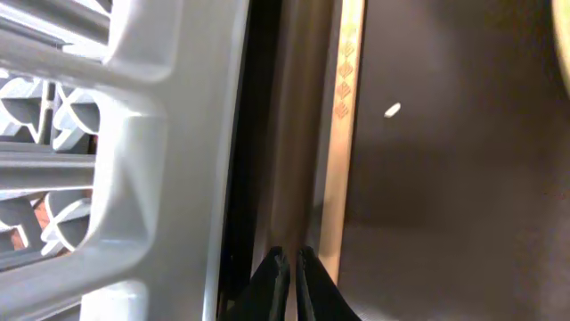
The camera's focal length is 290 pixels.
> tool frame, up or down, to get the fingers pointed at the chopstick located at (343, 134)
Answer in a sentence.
In the end effector's frame, the vertical direction toward the chopstick located at (343, 134) is up.
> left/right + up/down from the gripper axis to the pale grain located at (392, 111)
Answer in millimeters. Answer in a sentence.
Aligning the claw with the pale grain located at (392, 111) in the end effector's frame takes 35 millimeters to the right and 45 millimeters up.
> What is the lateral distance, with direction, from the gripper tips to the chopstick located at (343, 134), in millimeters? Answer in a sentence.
For the fingers to line up with the chopstick located at (343, 134), the hand should shift 20 millimeters to the right.
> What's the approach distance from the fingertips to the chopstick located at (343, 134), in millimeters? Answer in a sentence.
The forward offset of the chopstick located at (343, 134) from the gripper's fingertips along the gripper's axis is 23 millimeters.
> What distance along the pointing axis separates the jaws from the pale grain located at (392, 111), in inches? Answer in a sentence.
The approach-axis offset between the TCP and the pale grain located at (392, 111) is 0.9 inches.
